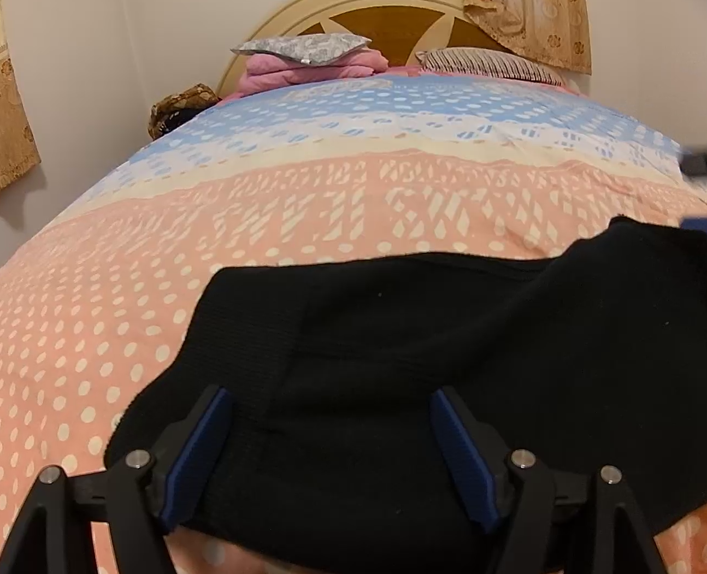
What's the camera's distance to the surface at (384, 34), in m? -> 1.298 m
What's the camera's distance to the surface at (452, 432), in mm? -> 87 mm
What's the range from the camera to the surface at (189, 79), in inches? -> 56.7 in
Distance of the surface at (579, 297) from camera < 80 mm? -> No
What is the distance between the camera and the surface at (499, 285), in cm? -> 14.0 cm
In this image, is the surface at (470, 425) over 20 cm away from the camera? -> No
